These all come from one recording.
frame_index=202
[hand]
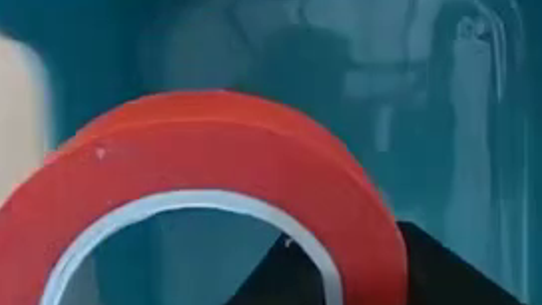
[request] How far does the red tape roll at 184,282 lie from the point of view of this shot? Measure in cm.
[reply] 20.1 cm
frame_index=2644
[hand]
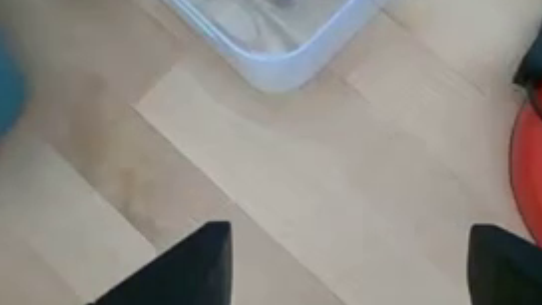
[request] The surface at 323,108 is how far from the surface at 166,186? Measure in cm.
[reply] 9.9 cm
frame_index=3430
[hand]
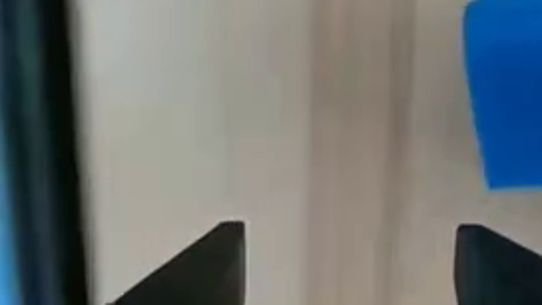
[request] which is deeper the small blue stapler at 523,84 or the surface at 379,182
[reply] the surface at 379,182
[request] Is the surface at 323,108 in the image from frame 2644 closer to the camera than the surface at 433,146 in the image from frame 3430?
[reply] no
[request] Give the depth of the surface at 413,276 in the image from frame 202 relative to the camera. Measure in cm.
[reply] 8.5 cm
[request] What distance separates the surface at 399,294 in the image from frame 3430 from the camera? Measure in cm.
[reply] 15.8 cm
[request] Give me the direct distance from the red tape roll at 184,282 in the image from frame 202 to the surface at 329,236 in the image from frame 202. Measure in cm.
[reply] 12.5 cm
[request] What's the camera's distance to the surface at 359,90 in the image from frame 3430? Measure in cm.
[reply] 15.1 cm
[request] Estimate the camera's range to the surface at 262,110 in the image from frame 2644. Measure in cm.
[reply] 37.2 cm
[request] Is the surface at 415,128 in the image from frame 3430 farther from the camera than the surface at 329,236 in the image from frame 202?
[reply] yes
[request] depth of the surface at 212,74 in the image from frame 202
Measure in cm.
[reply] 19.0 cm
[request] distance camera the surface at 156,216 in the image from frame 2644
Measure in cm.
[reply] 36.1 cm
